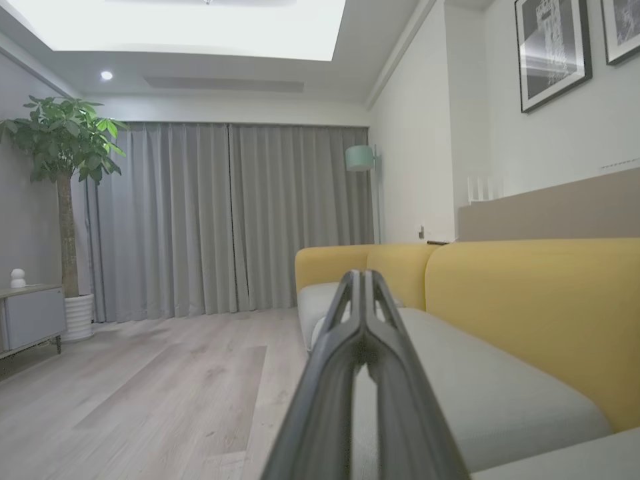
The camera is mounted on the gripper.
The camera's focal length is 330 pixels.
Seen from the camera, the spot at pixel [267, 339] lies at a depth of 2.4 meters.
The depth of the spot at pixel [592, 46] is 1.2 meters.
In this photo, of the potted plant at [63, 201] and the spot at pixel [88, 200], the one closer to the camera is the potted plant at [63, 201].
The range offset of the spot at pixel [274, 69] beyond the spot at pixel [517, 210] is 1.7 meters.
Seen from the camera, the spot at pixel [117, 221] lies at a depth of 3.5 meters.
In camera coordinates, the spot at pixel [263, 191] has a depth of 3.6 meters.
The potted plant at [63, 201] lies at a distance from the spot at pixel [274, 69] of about 2.0 meters.
